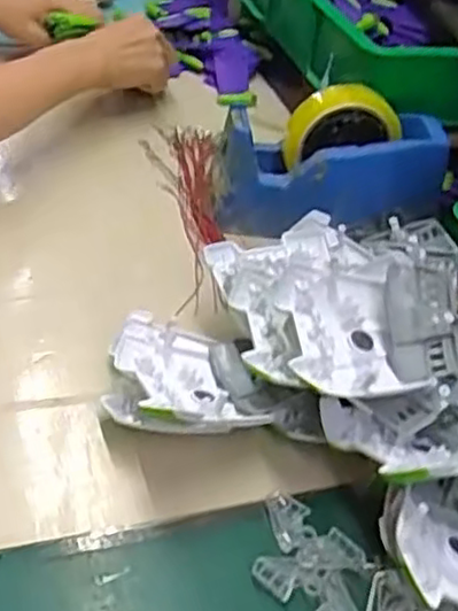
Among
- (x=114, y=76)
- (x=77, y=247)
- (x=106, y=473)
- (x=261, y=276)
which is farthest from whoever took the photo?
(x=114, y=76)

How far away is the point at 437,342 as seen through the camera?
0.491 meters

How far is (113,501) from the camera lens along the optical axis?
468 mm

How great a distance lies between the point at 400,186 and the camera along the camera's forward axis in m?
0.693

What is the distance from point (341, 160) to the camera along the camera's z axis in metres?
0.662

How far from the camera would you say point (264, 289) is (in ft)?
1.771

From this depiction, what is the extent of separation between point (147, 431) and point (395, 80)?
406mm

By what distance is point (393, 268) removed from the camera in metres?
0.504

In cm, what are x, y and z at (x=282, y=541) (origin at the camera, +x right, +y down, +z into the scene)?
(3.2, 14.2, 46.1)

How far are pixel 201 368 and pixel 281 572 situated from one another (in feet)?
0.494

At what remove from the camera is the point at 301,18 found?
2.858 feet

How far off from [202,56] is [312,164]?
12.64 inches

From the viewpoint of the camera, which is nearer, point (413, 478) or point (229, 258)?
point (413, 478)

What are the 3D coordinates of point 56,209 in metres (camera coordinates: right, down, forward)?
(-0.154, -0.085, 0.695)

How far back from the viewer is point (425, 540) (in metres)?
0.433

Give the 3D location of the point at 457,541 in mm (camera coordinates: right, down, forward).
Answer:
(134, 138, 450)

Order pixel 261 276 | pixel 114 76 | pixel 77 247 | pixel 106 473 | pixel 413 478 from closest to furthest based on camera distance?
pixel 413 478, pixel 106 473, pixel 261 276, pixel 77 247, pixel 114 76

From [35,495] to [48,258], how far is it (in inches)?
9.16

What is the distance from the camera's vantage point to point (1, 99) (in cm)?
65.1

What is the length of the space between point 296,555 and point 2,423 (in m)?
0.208

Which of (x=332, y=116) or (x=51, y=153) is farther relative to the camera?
(x=51, y=153)

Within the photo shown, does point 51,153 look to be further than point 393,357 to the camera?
Yes

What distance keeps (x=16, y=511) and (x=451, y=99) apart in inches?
20.49
